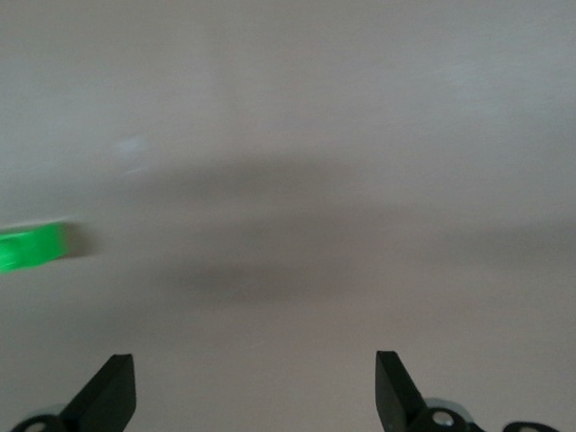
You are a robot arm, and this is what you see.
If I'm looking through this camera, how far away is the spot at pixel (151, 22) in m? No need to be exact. Around 0.32 meters.
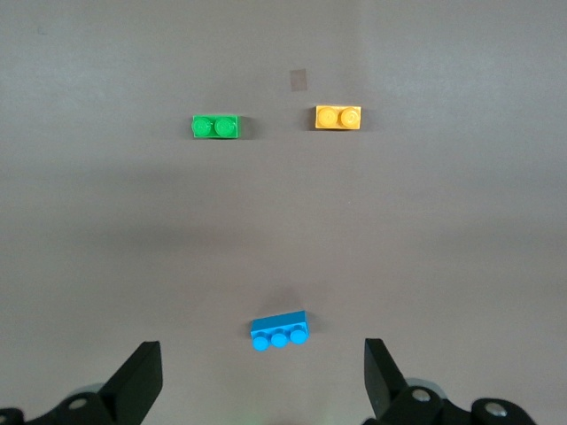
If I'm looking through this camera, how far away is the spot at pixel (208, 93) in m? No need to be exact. Around 0.51 meters.
